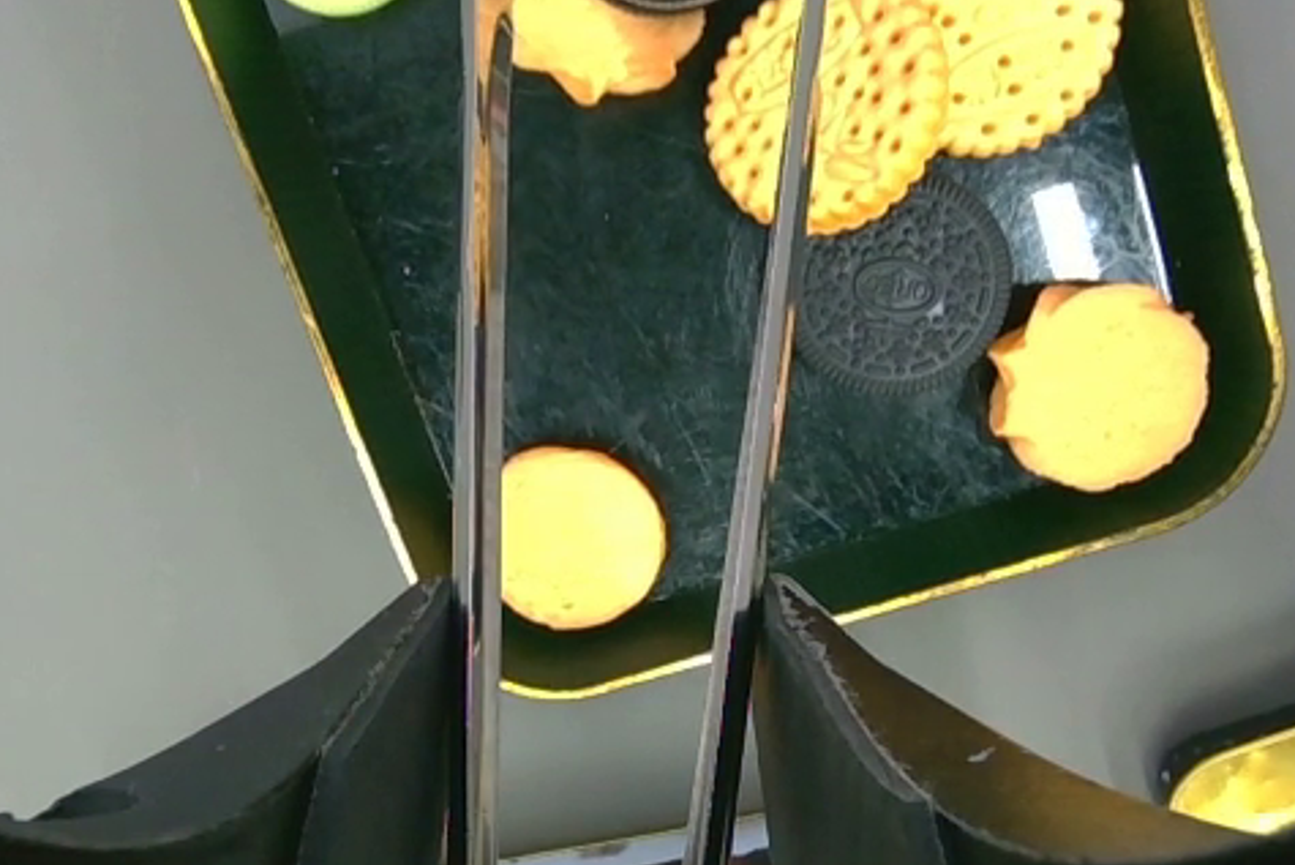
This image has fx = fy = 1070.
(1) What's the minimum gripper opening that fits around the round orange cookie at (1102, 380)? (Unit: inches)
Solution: 1.6
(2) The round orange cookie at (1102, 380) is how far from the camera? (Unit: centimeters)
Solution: 21.1
